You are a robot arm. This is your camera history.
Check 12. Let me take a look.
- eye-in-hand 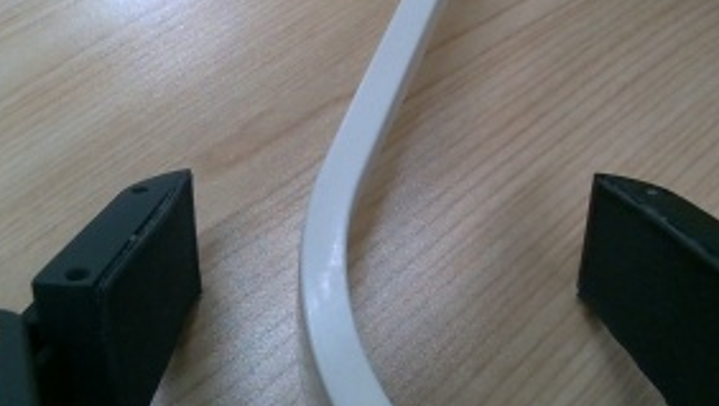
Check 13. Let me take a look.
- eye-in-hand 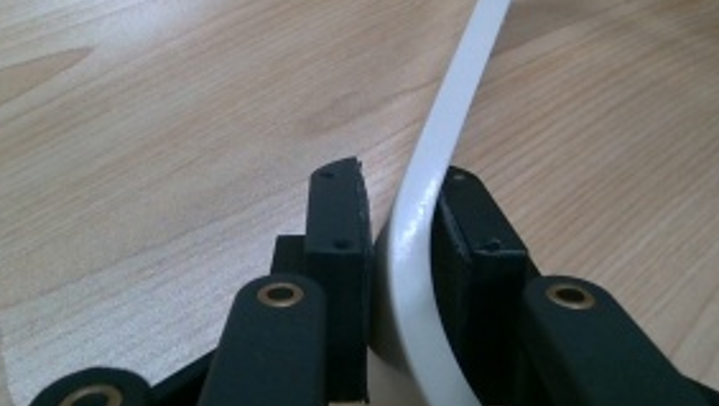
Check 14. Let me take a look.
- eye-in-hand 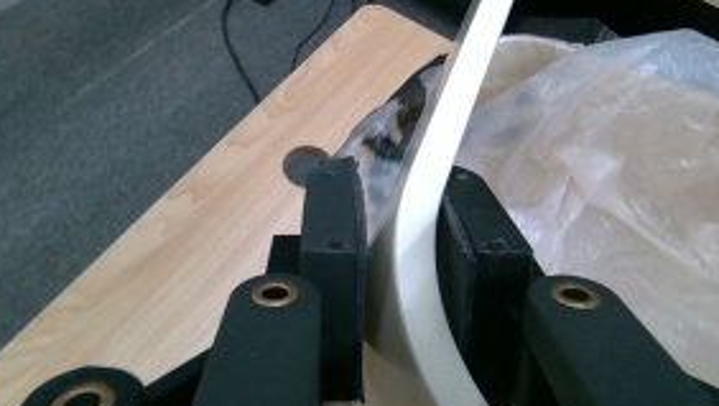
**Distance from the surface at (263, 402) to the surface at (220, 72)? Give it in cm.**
Measured point to point, the surface at (220, 72) and the surface at (263, 402) are 147.3 cm apart.

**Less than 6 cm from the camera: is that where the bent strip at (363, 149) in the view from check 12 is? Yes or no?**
no

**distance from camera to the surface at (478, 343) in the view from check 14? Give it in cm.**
The camera is separated from the surface at (478, 343) in the view from check 14 by 8.2 cm.

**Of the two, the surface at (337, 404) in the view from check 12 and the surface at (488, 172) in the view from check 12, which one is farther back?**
Comparing the surface at (488, 172) in the view from check 12 and the surface at (337, 404) in the view from check 12, the more distant object is the surface at (488, 172) in the view from check 12.

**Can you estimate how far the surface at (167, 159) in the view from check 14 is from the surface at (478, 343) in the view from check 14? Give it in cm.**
Going straight from the surface at (478, 343) in the view from check 14 to the surface at (167, 159) in the view from check 14 covers 129.1 cm.

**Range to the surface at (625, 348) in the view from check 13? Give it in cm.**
The surface at (625, 348) in the view from check 13 appears at a camera distance of 6.3 cm.

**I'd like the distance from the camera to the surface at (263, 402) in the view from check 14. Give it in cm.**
The surface at (263, 402) in the view from check 14 is at a depth of 5.5 cm.

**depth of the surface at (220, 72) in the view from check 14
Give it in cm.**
The range from the camera to the surface at (220, 72) in the view from check 14 is 143.6 cm.

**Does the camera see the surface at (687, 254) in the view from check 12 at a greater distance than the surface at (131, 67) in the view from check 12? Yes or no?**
no

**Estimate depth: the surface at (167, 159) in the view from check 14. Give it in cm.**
The surface at (167, 159) in the view from check 14 appears at a camera distance of 127.9 cm.

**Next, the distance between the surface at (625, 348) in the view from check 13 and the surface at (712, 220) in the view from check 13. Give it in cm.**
The estimated distance from the surface at (712, 220) in the view from check 13 to the surface at (625, 348) in the view from check 13 is 12.3 cm.

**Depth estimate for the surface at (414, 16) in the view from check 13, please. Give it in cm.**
The distance from the camera to the surface at (414, 16) in the view from check 13 is 17.7 cm.

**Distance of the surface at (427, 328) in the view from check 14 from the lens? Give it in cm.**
The estimated depth of the surface at (427, 328) in the view from check 14 from the camera is 8.2 cm.

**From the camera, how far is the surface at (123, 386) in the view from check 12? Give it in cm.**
Seen from the camera, the surface at (123, 386) in the view from check 12 lies at a depth of 6.6 cm.

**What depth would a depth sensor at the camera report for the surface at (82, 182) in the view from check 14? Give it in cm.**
The surface at (82, 182) in the view from check 14 appears at a camera distance of 121.8 cm.

